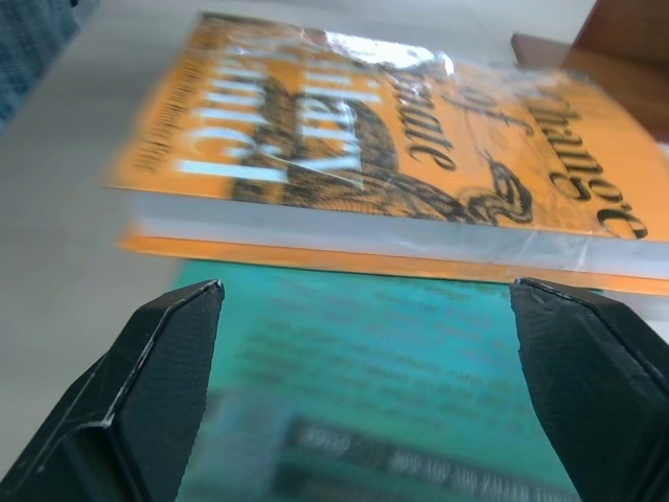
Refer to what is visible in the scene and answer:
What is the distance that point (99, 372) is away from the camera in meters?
0.063

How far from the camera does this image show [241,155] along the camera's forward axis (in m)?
0.146

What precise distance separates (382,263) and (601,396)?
0.092m

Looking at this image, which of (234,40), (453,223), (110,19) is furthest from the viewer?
(110,19)

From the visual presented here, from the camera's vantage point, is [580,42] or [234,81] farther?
[580,42]

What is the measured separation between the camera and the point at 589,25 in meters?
0.412

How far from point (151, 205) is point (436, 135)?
11.6 cm

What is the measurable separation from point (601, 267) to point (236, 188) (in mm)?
140

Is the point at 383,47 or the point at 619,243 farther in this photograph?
the point at 383,47

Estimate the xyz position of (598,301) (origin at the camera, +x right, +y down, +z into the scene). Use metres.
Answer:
(0.050, 0.009, 0.076)

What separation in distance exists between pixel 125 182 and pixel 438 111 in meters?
0.135

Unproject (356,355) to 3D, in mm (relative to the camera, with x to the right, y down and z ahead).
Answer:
(9, 34, 136)

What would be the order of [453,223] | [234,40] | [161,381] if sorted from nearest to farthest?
[161,381]
[453,223]
[234,40]

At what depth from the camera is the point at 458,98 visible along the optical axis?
199mm

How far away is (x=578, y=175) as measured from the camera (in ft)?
0.555

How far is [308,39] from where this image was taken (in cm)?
22.0

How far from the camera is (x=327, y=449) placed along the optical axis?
11.7cm

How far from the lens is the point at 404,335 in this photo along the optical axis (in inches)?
5.62

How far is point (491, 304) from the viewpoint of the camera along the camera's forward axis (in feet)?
0.509

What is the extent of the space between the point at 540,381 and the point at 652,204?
0.123 meters

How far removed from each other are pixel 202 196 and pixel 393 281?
7.5 cm

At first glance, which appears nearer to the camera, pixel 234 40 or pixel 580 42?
pixel 234 40

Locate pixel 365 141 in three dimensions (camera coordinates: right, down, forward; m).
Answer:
(0.014, -0.044, 0.163)
